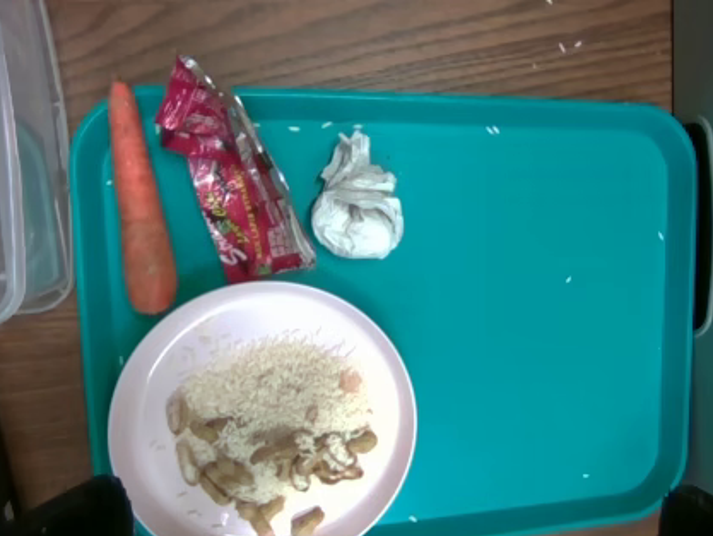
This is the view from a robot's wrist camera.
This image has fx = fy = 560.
Input: After a horizontal flip of the picture, would the red wrapper sit further to the left or right than the carrot?
Output: left
Input: If something struck the carrot on its right as seen in the photo, would the carrot move toward the edge or the middle of the frame?
Output: the edge
